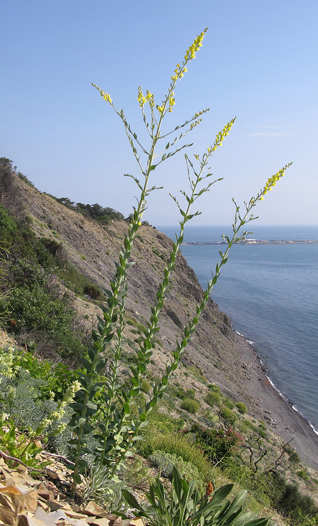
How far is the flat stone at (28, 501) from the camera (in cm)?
184.8
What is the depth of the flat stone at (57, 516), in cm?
195.0
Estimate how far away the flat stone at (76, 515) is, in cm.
207.4
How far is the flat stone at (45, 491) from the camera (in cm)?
213.3
